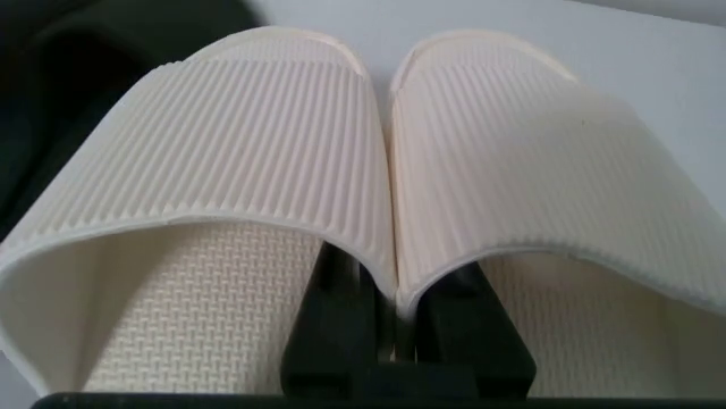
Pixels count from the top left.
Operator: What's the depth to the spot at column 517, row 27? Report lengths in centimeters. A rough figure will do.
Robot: Roughly 31cm
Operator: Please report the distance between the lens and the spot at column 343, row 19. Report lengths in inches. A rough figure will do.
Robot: Roughly 13in
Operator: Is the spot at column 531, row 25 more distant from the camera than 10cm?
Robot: Yes
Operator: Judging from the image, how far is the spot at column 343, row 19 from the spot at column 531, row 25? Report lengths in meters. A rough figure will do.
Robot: Roughly 0.16m
